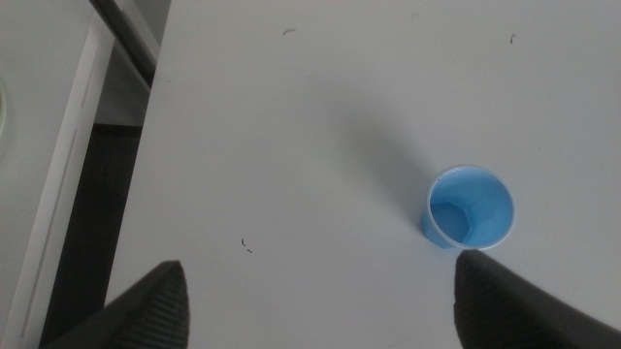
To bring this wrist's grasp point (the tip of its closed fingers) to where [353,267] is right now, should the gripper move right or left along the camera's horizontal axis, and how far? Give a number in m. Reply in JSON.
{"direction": "right", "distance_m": 0.032}

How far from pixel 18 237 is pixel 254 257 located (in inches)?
8.63

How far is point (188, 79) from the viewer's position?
0.49 metres

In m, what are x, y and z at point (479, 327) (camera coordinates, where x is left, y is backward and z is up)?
(-0.039, -0.104, -0.035)

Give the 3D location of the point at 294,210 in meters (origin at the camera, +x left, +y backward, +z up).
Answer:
(0.021, -0.435, -0.034)

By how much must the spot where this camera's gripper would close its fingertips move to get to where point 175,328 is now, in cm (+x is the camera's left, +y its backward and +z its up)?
(3.8, 1.2, -0.8)

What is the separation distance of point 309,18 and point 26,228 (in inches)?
14.38

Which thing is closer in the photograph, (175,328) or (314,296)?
(175,328)

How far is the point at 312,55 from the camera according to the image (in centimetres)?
49.6

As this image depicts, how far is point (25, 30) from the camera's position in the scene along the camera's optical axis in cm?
51.0

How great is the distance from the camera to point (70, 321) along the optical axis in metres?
0.41

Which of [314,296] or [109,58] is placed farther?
[109,58]

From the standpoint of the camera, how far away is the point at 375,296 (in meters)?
0.40

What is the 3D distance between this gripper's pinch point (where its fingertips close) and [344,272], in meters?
0.30

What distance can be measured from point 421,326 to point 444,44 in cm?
30.5

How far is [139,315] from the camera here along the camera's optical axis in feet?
0.29

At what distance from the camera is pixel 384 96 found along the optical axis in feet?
1.56

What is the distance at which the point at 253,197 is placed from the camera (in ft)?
1.45

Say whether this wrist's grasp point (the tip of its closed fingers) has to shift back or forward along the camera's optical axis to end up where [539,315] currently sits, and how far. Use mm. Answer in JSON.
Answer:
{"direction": "back", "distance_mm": 38}

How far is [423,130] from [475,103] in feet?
0.21

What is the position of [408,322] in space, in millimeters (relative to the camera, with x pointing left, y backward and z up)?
(-84, -395, -131)

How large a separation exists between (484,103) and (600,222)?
0.525ft

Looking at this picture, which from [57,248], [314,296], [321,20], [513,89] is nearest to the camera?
[314,296]

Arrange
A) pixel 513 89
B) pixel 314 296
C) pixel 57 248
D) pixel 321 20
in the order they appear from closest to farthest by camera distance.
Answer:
pixel 314 296 < pixel 57 248 < pixel 513 89 < pixel 321 20

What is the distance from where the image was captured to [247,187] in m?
0.45

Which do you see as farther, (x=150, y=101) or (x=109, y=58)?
(x=109, y=58)

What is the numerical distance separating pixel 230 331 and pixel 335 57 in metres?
0.31
